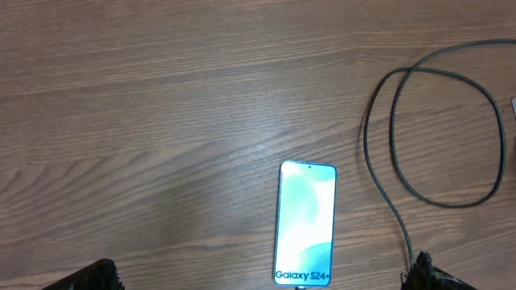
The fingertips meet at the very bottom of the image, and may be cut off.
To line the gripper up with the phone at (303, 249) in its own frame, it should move 4.5 centimetres to the right and 19.2 centimetres down.
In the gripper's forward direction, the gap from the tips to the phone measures 23.6 centimetres.
